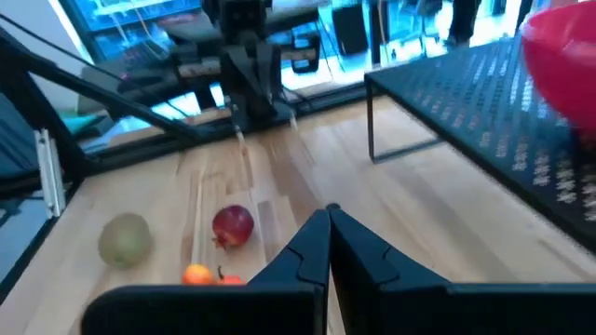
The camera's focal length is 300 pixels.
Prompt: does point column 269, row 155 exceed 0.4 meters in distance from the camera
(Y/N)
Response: Y

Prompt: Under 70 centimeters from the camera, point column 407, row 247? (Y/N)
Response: Y

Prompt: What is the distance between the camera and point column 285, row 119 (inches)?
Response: 23.6 inches

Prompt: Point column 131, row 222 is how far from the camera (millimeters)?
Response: 369 millimeters

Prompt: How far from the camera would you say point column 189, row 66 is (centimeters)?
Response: 36.0 centimeters

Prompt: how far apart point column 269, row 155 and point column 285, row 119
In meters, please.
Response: 0.109 meters

